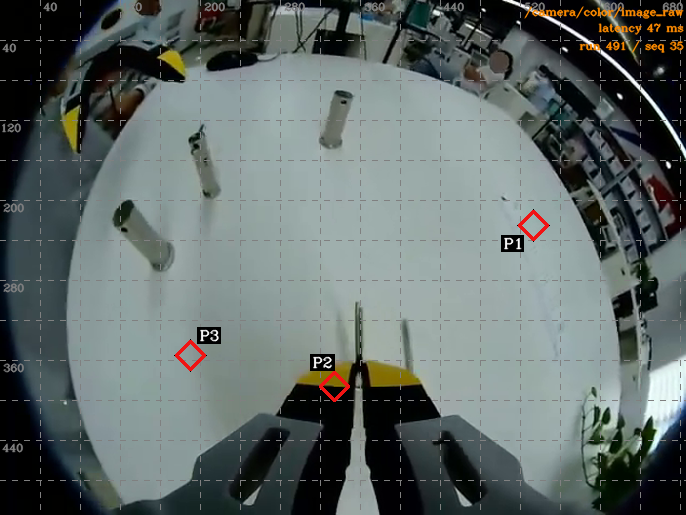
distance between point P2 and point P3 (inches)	4.5
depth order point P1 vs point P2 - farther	point P1
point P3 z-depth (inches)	4.8
